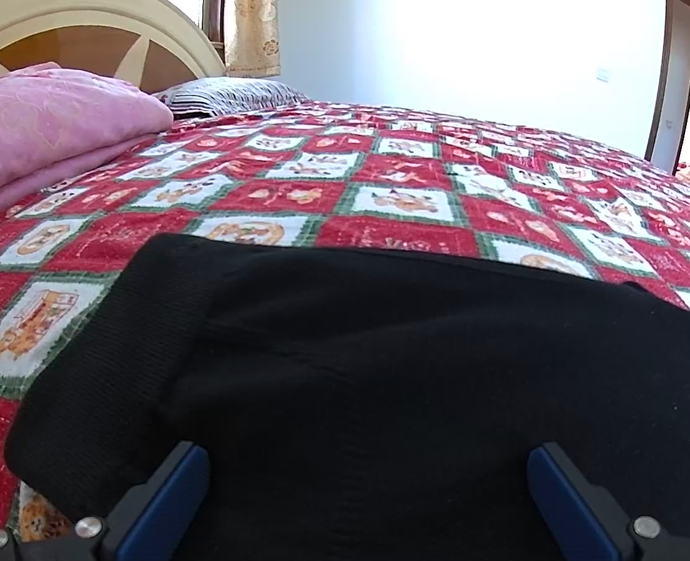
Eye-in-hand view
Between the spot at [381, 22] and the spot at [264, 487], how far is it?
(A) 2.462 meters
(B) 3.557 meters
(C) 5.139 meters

A

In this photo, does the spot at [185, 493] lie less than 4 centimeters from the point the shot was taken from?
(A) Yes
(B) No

B

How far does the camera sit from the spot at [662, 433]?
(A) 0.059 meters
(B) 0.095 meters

B

